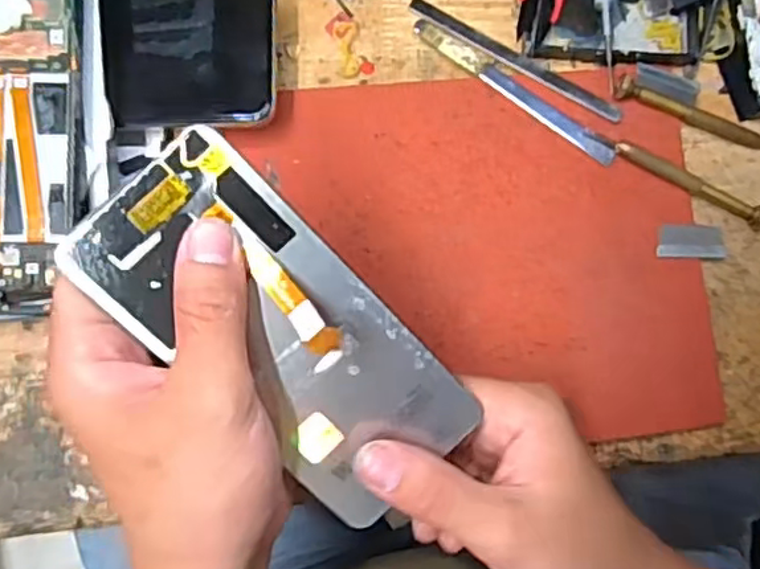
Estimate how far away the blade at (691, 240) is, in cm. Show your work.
Edge pixels: (657, 240), (725, 245)
Actual span: about 3.8 cm
Span in pixels = sqrt((725 - 657)^2 + (245 - 240)^2) = 68 px
Focal length: about 740 px
Distance from the camera = focal length * actual span / span in pixels = 740 * 3.8 / 68 = 41.4 cm
